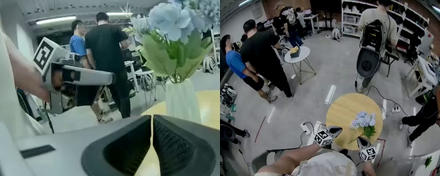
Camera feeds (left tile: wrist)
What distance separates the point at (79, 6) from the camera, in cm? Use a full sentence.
The point at (79, 6) appears at a camera distance of 321.0 cm.

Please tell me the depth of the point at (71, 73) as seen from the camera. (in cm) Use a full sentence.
The z-distance from the camera to the point at (71, 73) is 23.0 cm.

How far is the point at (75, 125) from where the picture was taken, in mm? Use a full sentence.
The distance between the lens and the point at (75, 125) is 2230 mm.

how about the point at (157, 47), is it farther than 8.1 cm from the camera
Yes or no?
Yes.

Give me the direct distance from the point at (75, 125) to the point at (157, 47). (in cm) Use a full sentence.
Going straight from the point at (75, 125) to the point at (157, 47) covers 234.5 cm.

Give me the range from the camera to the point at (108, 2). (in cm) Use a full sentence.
The estimated depth of the point at (108, 2) from the camera is 323.9 cm.

